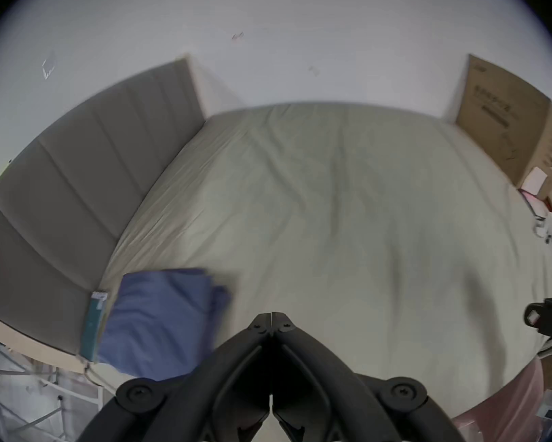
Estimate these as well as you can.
Input: what is distance of the spot at (399, 148) to the camera
Use inches. Answer in JSON.
Output: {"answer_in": 20.3}
Input: Depth estimate for the spot at (384, 85), please. Use inches. Answer in JSON.
Output: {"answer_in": 28.6}
Input: How much distance separates the camera from the spot at (268, 141)? Use inches. Answer in JSON.
Output: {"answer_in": 23.5}
